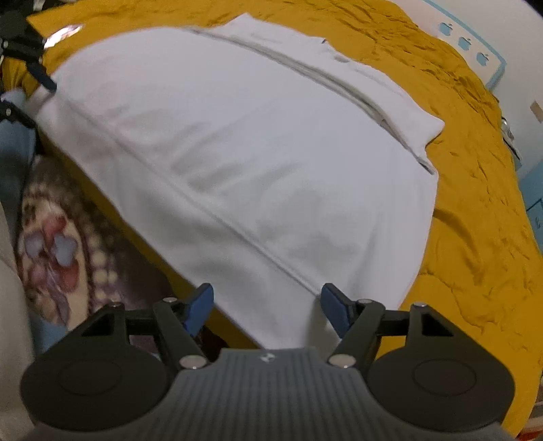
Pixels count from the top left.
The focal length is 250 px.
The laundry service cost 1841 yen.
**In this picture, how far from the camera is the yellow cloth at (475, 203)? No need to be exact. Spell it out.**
Thirteen inches

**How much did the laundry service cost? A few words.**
1841 yen

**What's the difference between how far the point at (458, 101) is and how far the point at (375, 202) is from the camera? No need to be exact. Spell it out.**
Twenty inches

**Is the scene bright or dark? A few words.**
Bright and well lit

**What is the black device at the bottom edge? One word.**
Gripper

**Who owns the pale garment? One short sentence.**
The photo can't show who owns it.

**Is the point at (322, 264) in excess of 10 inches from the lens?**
No

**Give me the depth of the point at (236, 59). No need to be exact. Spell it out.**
Thirteen inches

